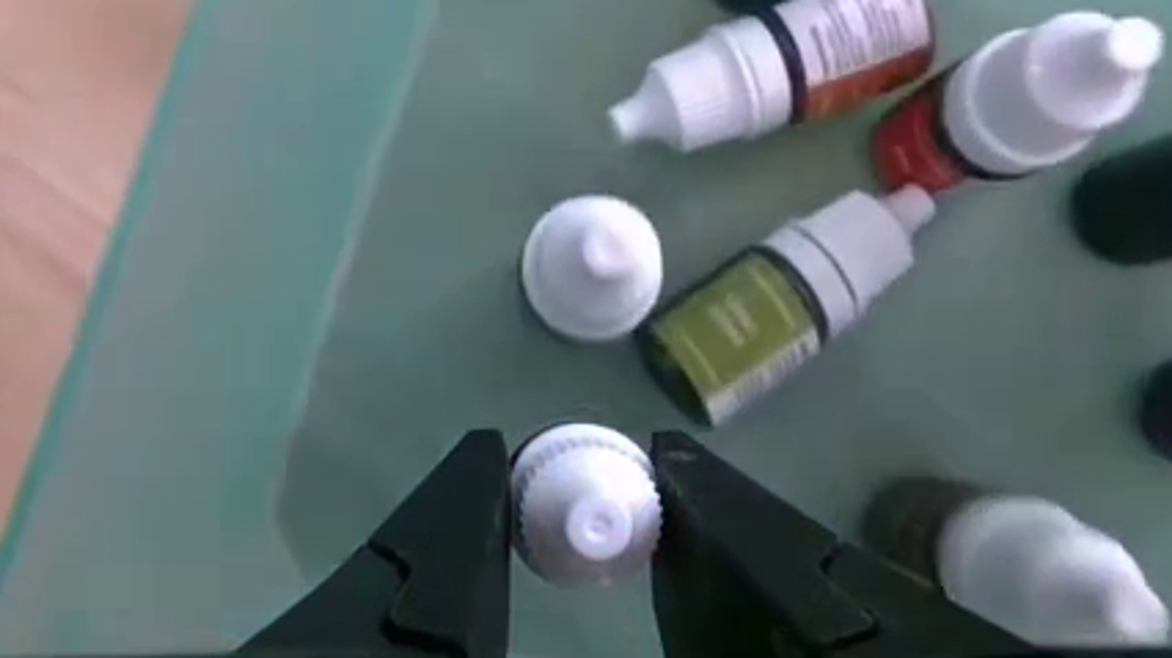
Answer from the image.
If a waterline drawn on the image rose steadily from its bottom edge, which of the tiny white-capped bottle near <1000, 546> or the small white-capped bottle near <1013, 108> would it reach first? the tiny white-capped bottle
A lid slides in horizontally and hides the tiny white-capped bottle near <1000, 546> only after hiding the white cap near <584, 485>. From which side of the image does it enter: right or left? left
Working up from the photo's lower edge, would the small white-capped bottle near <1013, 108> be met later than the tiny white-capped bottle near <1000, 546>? yes
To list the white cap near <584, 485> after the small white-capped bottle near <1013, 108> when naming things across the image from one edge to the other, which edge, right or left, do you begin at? right
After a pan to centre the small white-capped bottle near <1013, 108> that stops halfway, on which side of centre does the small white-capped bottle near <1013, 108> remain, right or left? right
